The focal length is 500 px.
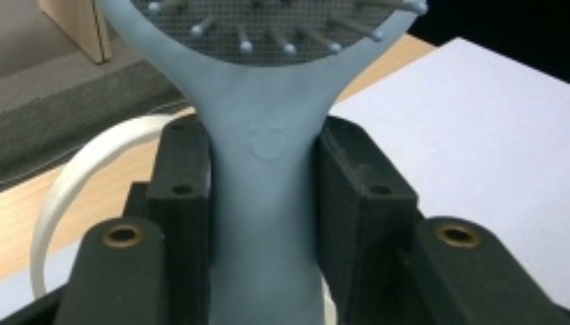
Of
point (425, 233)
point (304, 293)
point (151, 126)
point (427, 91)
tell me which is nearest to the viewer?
point (425, 233)

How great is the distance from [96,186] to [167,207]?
0.340 metres

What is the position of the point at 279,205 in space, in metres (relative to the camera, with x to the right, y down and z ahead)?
(-0.001, 0.008, 0.095)

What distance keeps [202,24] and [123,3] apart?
15 mm

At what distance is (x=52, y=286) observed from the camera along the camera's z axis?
297 millimetres

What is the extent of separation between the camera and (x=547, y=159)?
412mm

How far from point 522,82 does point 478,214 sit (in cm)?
18.2

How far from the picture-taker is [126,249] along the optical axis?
67 mm

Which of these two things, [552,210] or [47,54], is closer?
[552,210]

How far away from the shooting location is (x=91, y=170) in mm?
155

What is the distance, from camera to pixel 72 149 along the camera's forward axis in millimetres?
1384

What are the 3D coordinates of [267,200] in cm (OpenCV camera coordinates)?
(-0.4, 0.7, 9.4)

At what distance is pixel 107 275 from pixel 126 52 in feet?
6.075

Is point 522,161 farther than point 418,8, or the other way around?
point 522,161

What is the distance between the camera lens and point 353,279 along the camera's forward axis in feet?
0.274

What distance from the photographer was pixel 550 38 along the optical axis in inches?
35.75

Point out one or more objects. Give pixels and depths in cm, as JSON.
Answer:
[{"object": "hairbrush", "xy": [272, 75], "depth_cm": 8.9}]

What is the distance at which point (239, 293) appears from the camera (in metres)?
0.096
